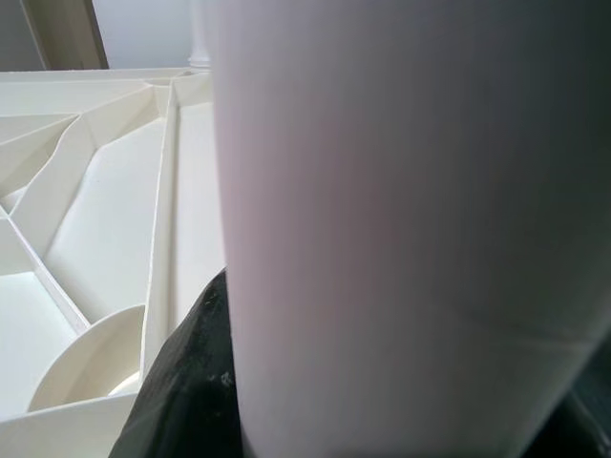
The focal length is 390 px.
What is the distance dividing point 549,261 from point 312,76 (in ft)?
0.124

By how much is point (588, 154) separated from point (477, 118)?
1.4 centimetres

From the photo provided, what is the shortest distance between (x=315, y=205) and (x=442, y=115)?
0.018 metres

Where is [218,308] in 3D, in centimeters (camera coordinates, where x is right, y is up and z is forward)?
(-1.6, -1.5, 6.8)

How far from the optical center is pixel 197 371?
5.9cm

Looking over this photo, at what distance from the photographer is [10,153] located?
0.306m

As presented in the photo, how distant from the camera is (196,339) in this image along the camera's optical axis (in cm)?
6.4

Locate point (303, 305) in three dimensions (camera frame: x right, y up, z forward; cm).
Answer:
(-0.1, -1.2, 5.5)

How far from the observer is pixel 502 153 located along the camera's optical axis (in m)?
0.043

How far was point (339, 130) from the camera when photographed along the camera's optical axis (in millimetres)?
44

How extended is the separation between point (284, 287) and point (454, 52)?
0.036 m

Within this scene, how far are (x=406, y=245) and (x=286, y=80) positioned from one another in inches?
0.95

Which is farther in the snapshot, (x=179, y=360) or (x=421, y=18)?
(x=179, y=360)

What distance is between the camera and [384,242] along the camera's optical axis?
0.048 metres

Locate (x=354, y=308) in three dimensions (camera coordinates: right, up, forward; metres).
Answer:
(0.007, -0.012, 0.053)

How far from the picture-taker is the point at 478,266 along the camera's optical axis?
0.049 m

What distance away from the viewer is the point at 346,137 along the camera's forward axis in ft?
0.146

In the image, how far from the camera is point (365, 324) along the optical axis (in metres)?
0.054
